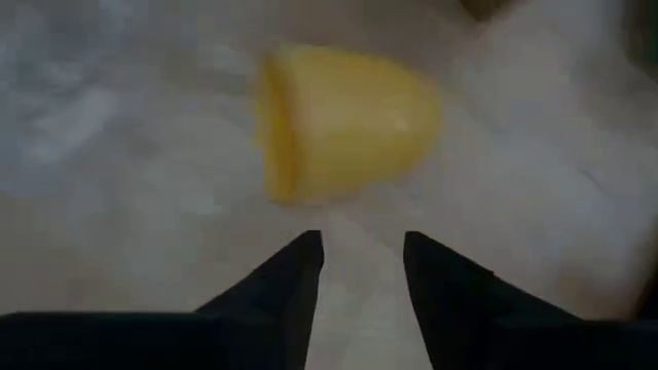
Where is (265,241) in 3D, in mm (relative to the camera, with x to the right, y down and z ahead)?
(-42, 36, 219)

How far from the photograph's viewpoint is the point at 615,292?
0.870 ft

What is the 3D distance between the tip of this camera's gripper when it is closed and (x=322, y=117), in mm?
71

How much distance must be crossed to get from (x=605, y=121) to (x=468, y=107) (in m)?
0.13

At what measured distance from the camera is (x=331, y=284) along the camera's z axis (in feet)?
0.73

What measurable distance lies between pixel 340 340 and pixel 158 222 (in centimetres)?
13.9

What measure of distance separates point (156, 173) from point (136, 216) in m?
0.03

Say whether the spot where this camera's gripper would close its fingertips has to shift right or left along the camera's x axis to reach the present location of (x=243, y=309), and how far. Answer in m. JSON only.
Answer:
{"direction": "left", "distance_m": 0.025}

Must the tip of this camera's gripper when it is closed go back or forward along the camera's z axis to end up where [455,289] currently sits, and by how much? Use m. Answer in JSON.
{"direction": "back", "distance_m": 0.038}

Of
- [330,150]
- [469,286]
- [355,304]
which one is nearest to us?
[469,286]

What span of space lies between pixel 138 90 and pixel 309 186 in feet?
0.46

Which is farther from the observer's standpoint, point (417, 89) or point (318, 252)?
point (417, 89)

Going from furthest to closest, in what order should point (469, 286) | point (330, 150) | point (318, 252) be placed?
1. point (330, 150)
2. point (318, 252)
3. point (469, 286)

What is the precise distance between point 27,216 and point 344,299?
20.0 cm

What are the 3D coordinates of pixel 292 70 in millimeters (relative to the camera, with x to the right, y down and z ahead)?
(-18, -55, 157)

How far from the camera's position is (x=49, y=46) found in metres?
0.21

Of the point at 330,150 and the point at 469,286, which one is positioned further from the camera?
the point at 330,150

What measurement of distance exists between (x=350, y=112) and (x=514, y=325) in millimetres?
126

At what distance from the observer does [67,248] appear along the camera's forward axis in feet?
0.64

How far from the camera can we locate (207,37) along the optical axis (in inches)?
9.01

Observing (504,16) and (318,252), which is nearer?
(318,252)

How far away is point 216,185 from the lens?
21.9cm

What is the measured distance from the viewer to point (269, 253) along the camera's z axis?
218mm

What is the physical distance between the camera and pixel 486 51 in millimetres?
270

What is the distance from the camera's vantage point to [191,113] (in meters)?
0.22

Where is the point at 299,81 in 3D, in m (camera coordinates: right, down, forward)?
(-0.014, -0.049, 0.155)

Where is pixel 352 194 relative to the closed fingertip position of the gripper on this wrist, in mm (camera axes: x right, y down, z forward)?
(5, -13, 127)
